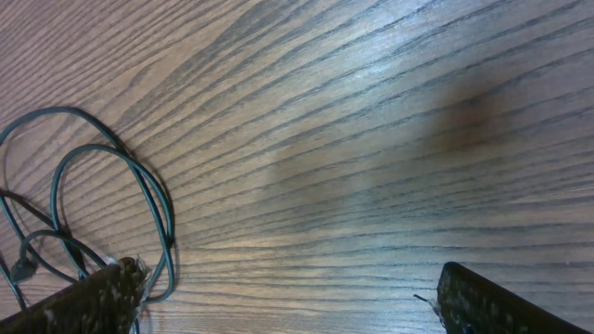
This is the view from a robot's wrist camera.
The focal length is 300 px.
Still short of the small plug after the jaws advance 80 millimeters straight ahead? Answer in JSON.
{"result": true}
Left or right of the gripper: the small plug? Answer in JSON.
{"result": "left"}
